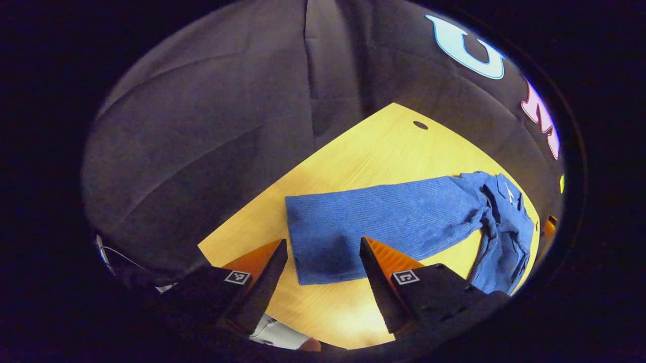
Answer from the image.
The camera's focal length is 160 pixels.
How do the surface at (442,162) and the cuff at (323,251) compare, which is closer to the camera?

The cuff at (323,251)

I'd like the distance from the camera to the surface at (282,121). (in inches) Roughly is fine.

About 23 in

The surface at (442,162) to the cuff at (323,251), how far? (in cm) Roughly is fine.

About 35 cm

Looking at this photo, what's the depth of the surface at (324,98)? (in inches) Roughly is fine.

About 25 in

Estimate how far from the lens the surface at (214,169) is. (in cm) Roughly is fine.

About 47 cm

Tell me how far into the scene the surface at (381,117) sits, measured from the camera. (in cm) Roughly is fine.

About 42 cm

